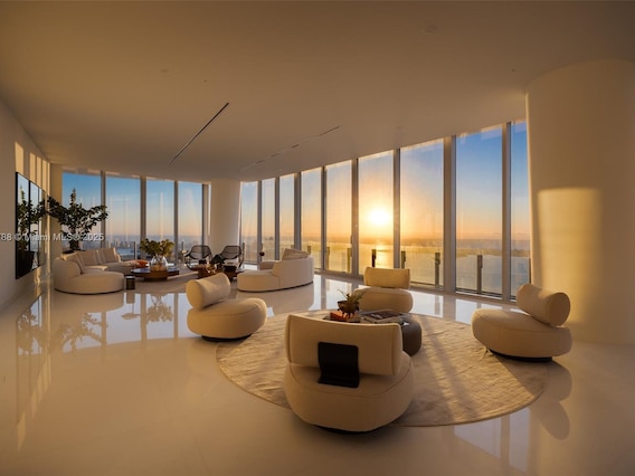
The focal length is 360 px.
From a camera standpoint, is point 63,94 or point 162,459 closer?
point 162,459

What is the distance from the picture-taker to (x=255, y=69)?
4960 millimetres

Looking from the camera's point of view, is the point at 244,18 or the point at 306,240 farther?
the point at 306,240

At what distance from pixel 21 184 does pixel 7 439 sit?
6.99m

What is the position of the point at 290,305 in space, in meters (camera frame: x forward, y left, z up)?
(6.95, 0.52, -1.30)

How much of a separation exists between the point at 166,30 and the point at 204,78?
1.22 m

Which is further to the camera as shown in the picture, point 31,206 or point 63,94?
point 31,206

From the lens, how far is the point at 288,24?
3.89 metres

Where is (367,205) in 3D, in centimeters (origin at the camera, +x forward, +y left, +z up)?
(1070, -147, 98)

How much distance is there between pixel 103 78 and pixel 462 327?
250 inches

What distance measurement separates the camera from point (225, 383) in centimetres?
341

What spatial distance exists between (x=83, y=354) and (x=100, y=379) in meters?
0.89

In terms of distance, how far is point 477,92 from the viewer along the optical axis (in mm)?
5663

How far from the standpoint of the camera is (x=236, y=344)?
14.8 ft

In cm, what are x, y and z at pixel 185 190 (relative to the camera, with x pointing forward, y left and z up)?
(1569, 572, 206)

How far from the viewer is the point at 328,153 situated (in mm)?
9952

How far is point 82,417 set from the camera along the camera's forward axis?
9.04 feet

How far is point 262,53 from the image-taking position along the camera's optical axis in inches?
177

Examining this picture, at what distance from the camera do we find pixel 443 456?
92.4 inches

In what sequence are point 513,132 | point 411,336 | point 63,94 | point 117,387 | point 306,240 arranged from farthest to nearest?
point 306,240
point 513,132
point 63,94
point 411,336
point 117,387

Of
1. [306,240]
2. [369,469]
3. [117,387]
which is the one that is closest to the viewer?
[369,469]

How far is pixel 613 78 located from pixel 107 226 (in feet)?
49.6

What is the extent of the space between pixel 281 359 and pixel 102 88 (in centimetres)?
489
